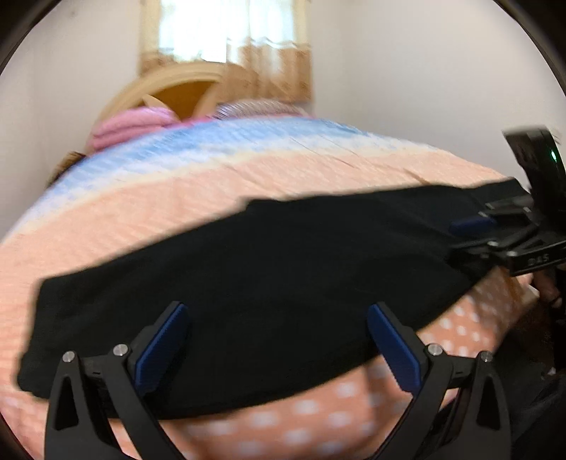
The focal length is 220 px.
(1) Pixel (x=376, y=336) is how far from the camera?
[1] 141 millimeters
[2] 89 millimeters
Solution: [2]
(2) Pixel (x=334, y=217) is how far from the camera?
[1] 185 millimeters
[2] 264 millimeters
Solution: [1]
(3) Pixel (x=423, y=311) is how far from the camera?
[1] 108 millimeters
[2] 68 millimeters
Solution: [1]
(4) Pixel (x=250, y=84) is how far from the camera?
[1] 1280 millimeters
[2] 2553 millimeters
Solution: [1]
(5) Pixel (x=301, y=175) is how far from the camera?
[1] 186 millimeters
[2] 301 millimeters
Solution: [2]
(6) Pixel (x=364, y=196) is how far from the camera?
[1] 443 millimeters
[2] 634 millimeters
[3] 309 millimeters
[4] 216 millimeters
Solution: [4]
